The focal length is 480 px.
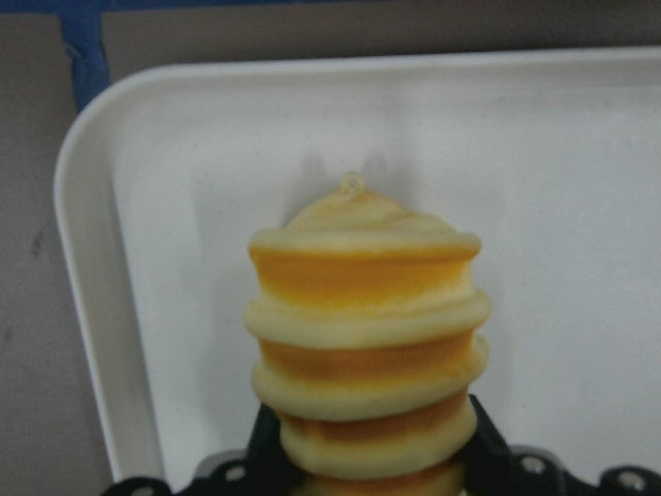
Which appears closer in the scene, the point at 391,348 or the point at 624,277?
the point at 391,348

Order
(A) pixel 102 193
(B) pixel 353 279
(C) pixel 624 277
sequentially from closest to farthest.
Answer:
1. (B) pixel 353 279
2. (A) pixel 102 193
3. (C) pixel 624 277

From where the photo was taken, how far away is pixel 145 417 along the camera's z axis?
0.491 ft

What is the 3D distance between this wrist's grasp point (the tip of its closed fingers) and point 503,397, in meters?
0.046

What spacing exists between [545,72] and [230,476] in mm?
128

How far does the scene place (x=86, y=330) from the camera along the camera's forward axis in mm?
129

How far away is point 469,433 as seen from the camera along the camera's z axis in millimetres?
121

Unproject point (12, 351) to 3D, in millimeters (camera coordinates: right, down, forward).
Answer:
(-98, 32, 143)

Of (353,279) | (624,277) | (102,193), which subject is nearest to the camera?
(353,279)

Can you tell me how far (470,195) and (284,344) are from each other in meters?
0.070

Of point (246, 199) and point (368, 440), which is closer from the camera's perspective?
point (368, 440)

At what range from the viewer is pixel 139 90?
0.115 metres

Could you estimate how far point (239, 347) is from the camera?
147mm

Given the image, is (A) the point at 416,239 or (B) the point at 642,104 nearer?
(A) the point at 416,239

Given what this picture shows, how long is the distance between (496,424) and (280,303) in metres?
0.098

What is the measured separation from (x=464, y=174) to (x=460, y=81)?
2.6 cm

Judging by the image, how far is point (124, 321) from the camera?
140 mm

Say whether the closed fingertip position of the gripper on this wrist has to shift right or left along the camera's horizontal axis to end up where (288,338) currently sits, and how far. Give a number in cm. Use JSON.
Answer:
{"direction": "left", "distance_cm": 2.2}

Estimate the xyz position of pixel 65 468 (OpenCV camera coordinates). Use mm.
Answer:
(-89, 74, 156)

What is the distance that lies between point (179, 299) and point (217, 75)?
6.4cm

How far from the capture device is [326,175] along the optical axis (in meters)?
0.134

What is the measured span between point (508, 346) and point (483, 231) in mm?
41

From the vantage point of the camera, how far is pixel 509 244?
14.5cm

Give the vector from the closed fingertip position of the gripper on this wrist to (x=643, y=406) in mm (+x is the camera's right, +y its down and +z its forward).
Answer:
(97, -3, 7)

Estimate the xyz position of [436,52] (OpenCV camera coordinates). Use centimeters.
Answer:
(2.7, -5.2, 12.9)

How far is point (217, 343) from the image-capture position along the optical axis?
146mm
